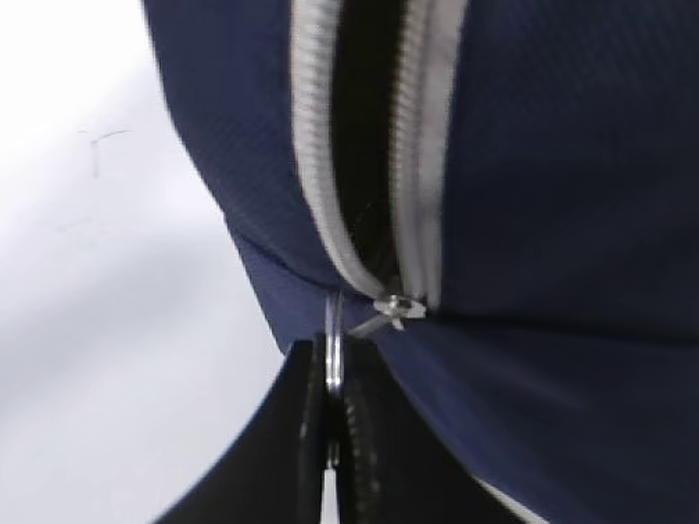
The spot at (552, 128) has a depth from the camera of 3.3 inches.
In this image, the depth of the spot at (187, 22) is roughly 3.8 inches.
The z-distance from the camera to the spot at (57, 427) is 10.0 inches.
The spot at (18, 409) lies at roughly 10.4 inches from the camera.
Measured from the camera, the spot at (92, 305) is 11.5 inches away.
The camera's distance to the spot at (111, 333) comes out to 11.0 inches.
The scene depth at the spot at (0, 307) is 12.0 inches.
